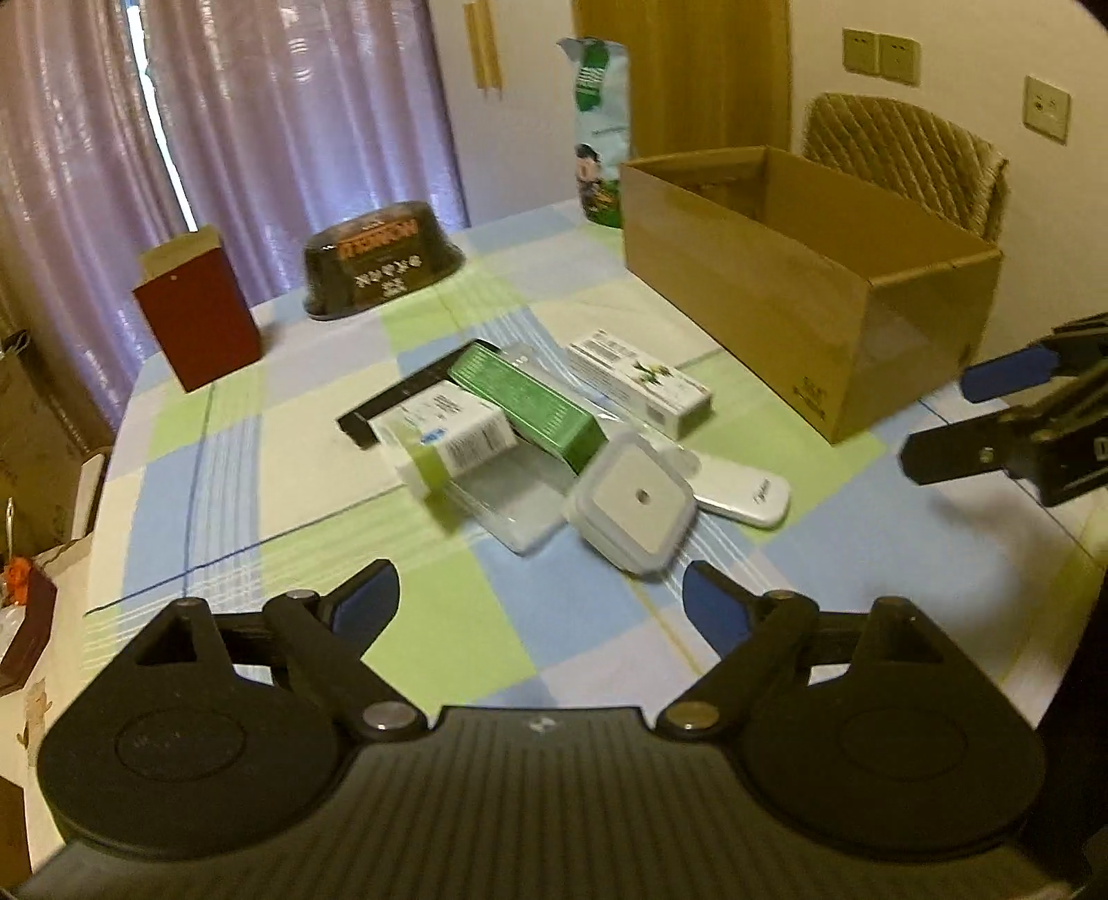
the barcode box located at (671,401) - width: 46 millimeters
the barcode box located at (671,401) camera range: 353 millimeters
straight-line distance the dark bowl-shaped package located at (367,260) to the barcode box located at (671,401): 398 millimeters
